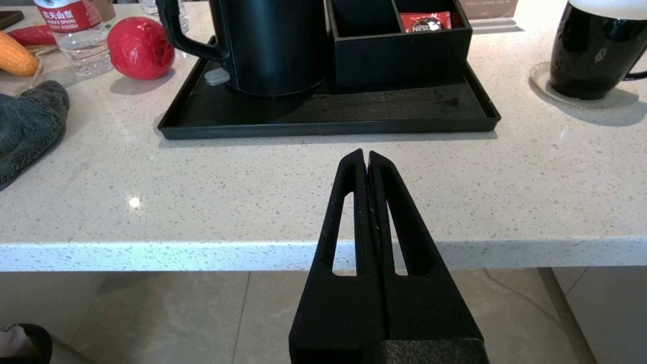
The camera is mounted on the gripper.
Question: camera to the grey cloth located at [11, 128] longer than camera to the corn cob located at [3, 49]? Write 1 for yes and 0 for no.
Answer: 0

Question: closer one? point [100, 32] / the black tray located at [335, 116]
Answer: The black tray located at [335, 116]

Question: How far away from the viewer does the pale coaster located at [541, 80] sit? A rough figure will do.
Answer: ~45 cm

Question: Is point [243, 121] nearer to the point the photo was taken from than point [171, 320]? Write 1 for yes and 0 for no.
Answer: 1

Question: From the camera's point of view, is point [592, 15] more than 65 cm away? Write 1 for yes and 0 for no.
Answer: 0

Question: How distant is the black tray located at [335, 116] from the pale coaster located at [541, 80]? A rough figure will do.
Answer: ~27 cm

